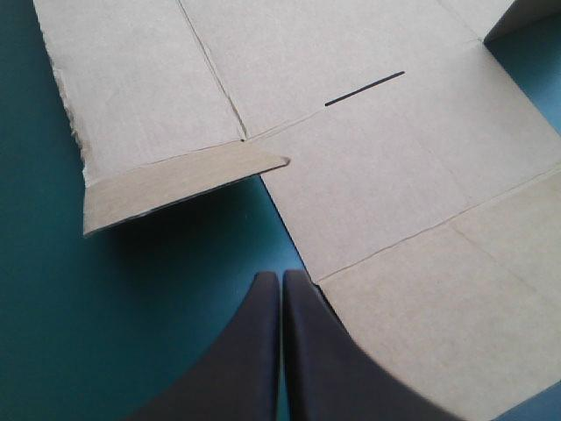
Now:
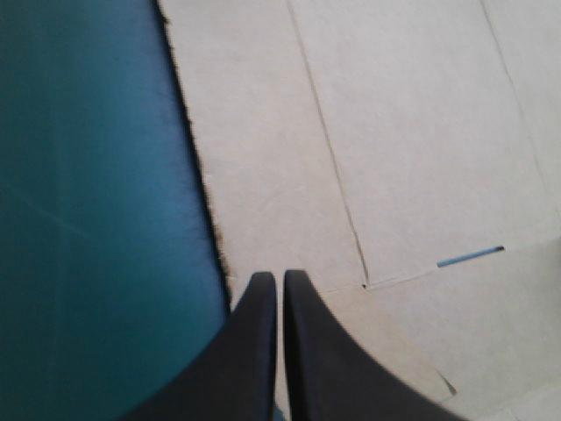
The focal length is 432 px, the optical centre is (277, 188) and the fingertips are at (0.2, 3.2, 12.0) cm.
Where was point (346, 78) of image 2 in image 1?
out of view
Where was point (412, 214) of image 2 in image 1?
[291, 69]
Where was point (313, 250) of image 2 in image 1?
[178, 116]
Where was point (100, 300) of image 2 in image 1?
out of view
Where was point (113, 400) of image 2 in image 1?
out of view
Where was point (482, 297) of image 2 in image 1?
[386, 123]
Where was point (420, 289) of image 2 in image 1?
[307, 130]
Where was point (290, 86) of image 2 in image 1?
out of view
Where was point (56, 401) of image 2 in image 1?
out of view
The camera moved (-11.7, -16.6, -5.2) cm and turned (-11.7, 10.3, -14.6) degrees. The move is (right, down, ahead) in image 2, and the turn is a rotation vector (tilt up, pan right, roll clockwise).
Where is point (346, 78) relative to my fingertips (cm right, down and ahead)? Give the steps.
Same point in image 1: out of view, so can't triangulate
Depth by eye ≈ 33.6 cm
Right of the camera = (x - centre x) × depth / focal length = (346 - 277) × 33.6 / 432 = 5.4 cm
Down from the camera = (y - centre y) × depth / focal length = (78 - 188) × 33.6 / 432 = -8.6 cm
Offset = (right, down, depth) - fingertips = (5.4, -8.6, 33.6) - (0.2, 3.2, 12.0) = (5.2, -11.8, 21.6) cm
Between the fingers? no
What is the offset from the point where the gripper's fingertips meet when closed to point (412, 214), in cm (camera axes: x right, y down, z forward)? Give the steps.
Same point in image 1: (291, 69)
Lens distortion: small
Corrected for the turn = (291, 69) rotated by (11.7, -10.3, 14.6) degrees = (256, -35)
Shift in y = -35 - 214 = -249 px
Pixels from centre = -35 - 188 = -223 px
Depth = (focal length × move down - pixels from centre × move ahead) / shift = (432 × (-16.6) - (-223) × (-5.2)) / (-249) = (-7171.2 - 1159.6) / (-249) = -8330.8 / (-249) = 33.5 cm
Right of the camera = (x - centre x) × depth / focal length = (412 - 277) × 33.5 / 432 = 10.5 cm
Down from the camera = (y - centre y) × depth / focal length = (214 - 188) × 33.5 / 432 = 2.0 cm
Offset = (right, down, depth) - fingertips = (10.5, 2.0, 33.5) - (0.2, 3.2, 12.0) = (10.3, -1.2, 21.5) cm
Between the fingers? no
